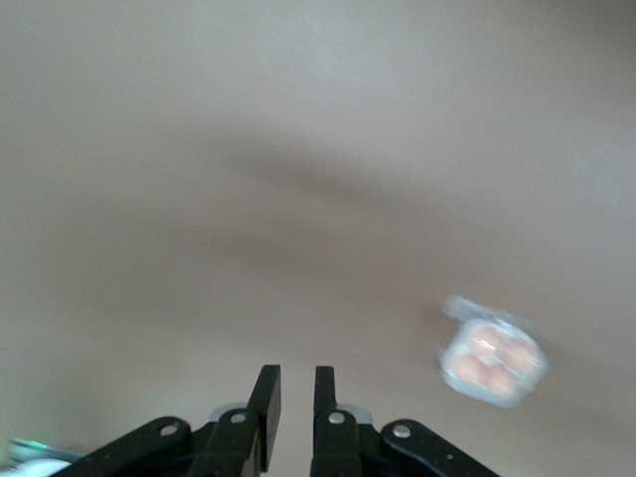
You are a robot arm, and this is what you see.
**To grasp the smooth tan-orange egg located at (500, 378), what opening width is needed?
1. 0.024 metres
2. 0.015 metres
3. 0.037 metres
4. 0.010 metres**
3

